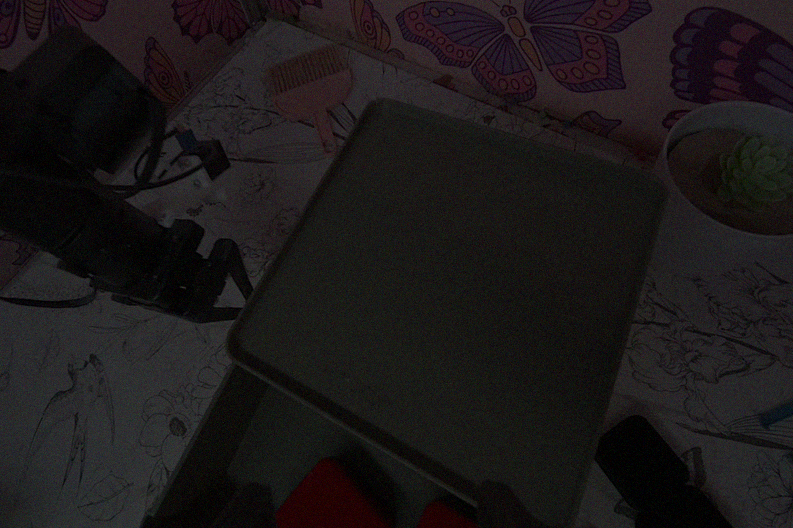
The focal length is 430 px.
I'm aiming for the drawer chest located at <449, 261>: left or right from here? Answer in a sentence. To reach the drawer chest located at <449, 261>, the hand has to go right.
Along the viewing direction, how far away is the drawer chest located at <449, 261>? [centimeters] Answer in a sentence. The range from the camera to the drawer chest located at <449, 261> is 26.0 cm.
